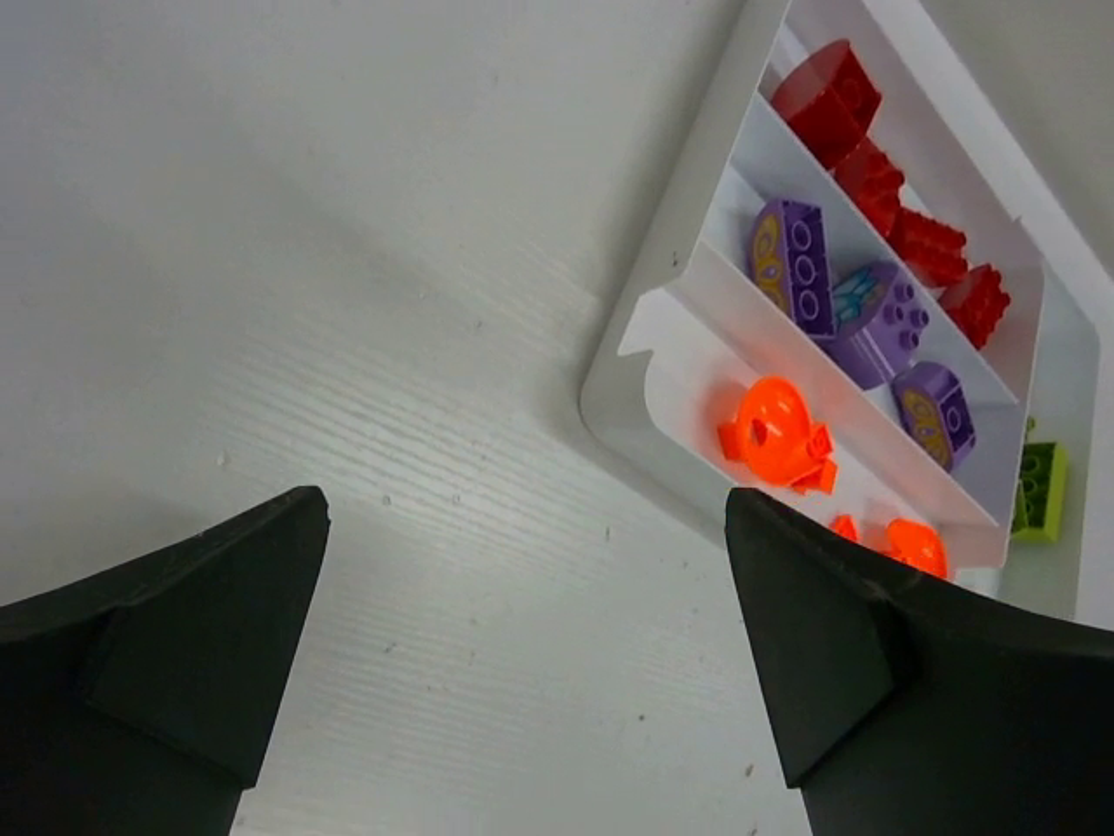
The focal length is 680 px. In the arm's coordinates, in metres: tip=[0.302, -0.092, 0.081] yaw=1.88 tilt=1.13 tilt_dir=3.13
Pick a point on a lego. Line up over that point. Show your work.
Lego: at (787, 253)
Where the gripper would land: (400, 509)
Error right in the image: about 0.169 m
Error up in the image: about 0.116 m
Image right, in the arm's axes = (cos(yaw), sin(yaw)) = (cos(1.88), sin(1.88)) = (-0.304, 0.953)
Image up, in the arm's axes = (-sin(yaw), cos(yaw)) = (-0.953, -0.304)
Move = error right * image right + error up * image up = 0.169 * (-0.304, 0.953) + 0.116 * (-0.953, -0.304) = (-0.162, 0.126) m
Goal = tip + move = (0.302, -0.092) + (-0.162, 0.126) = (0.140, 0.034) m
Length of the move = sqrt((-0.162)^2 + 0.126^2) = 0.205 m
Already lined up (within 0.02 m)? 0.205 >= 0.02, so no
